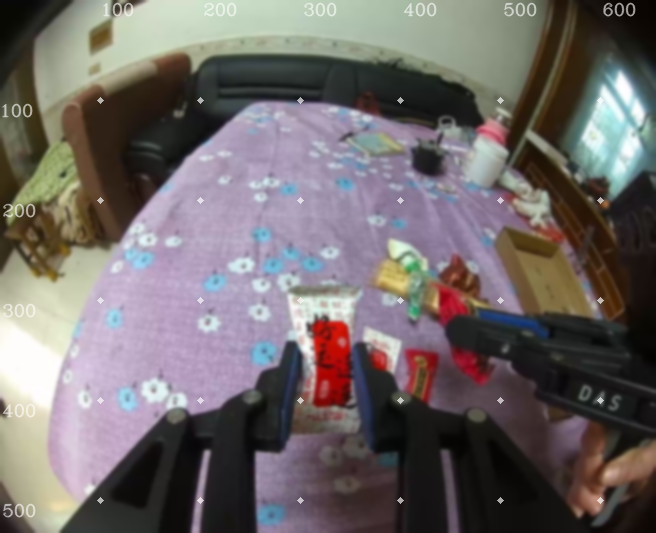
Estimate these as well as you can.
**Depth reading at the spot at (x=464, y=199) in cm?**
around 40.0cm

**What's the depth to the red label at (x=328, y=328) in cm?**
around 11.6cm

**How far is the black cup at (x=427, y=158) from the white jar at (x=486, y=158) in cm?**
around 15.4cm

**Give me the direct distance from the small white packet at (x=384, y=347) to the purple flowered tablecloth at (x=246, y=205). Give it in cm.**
around 24.0cm

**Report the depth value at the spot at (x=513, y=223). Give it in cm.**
around 39.6cm

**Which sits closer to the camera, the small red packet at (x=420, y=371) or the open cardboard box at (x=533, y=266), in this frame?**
the small red packet

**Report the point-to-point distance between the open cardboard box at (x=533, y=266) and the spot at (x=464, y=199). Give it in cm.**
around 18.2cm

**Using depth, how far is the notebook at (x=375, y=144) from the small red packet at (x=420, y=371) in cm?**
around 45.8cm

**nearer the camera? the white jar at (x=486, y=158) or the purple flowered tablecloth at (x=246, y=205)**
the purple flowered tablecloth

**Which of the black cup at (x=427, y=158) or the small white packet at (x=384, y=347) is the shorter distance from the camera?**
the small white packet

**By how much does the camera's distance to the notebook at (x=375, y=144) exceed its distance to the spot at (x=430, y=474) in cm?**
around 42.3cm

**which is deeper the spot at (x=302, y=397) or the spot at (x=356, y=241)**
the spot at (x=356, y=241)

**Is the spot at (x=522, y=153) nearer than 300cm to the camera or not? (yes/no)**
yes

